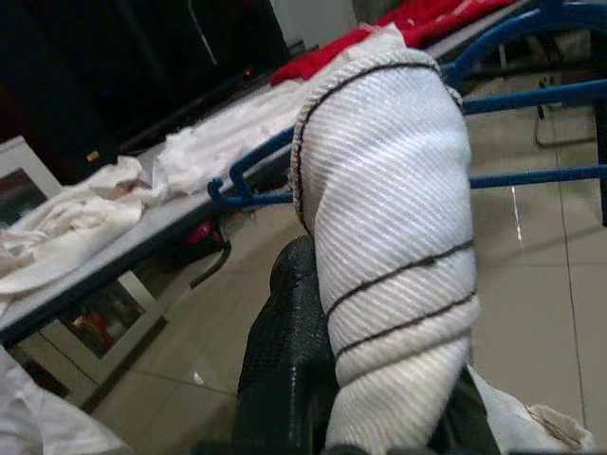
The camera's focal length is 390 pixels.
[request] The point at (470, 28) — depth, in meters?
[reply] Roughly 0.671 m.
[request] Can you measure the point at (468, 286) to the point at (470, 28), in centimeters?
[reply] Roughly 75.0 cm.
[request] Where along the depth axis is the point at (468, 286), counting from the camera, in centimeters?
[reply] Roughly 6.0 cm.
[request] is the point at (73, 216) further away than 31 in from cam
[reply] No.
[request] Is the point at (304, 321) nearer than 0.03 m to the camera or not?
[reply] No.
